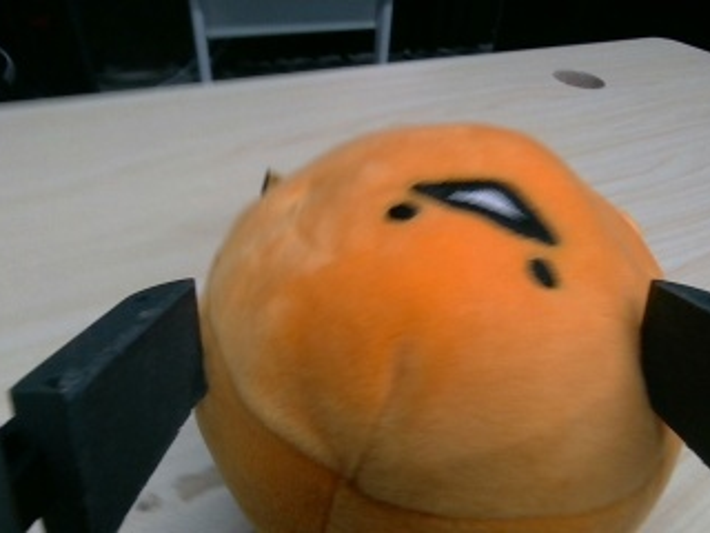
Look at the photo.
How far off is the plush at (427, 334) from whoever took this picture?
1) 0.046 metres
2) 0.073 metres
2)
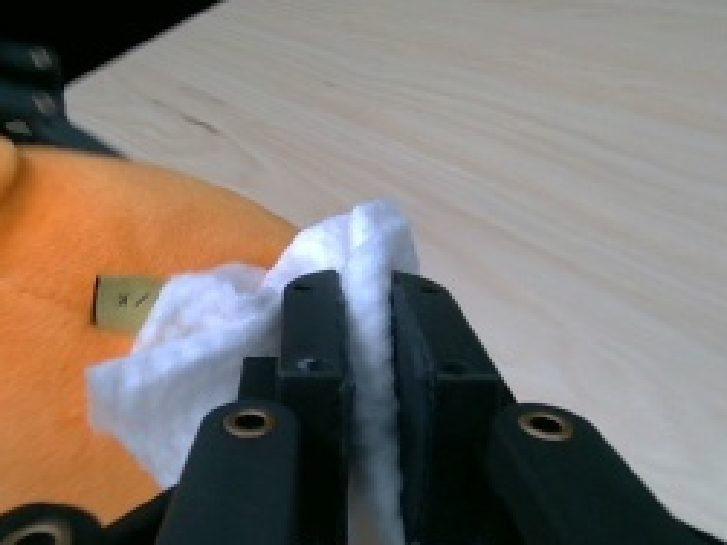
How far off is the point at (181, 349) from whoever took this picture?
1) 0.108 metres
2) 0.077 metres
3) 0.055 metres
1)
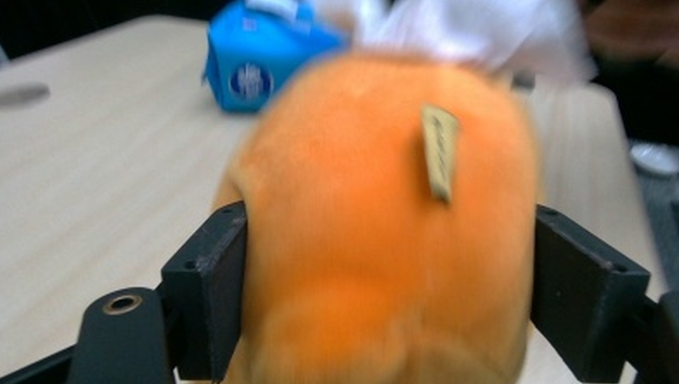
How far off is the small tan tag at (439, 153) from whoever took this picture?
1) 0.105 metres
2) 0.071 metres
2)
